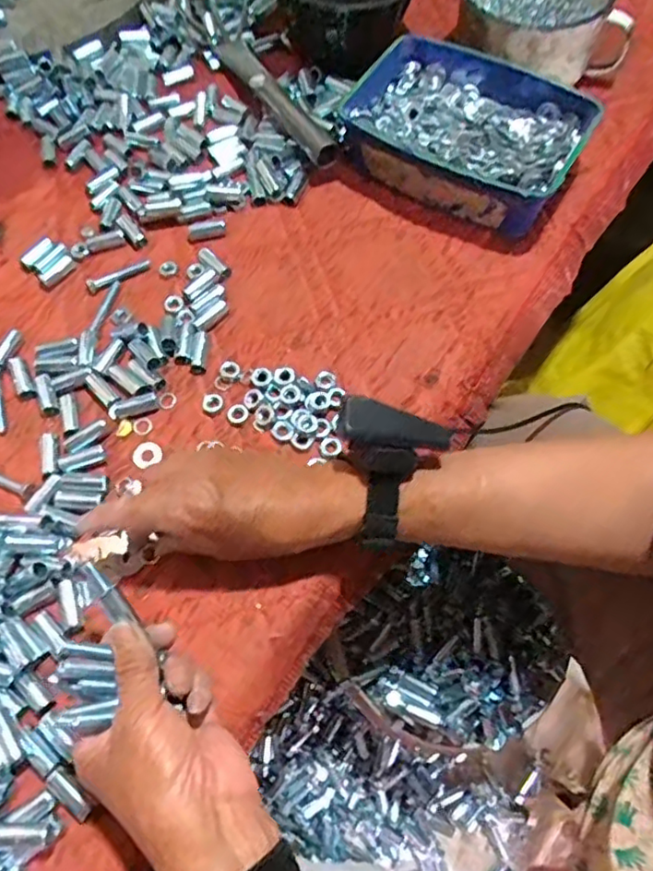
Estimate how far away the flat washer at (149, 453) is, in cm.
47.8
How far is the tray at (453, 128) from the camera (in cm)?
57.9
